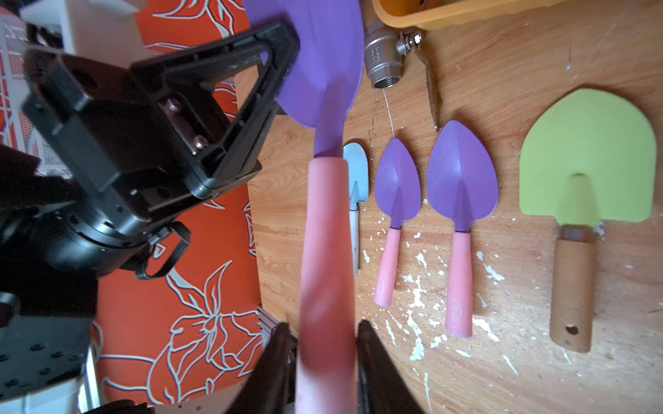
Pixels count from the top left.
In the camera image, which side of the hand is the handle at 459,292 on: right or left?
right
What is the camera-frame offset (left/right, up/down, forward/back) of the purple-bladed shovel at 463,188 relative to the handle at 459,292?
11mm right, 103mm up, 10mm forward
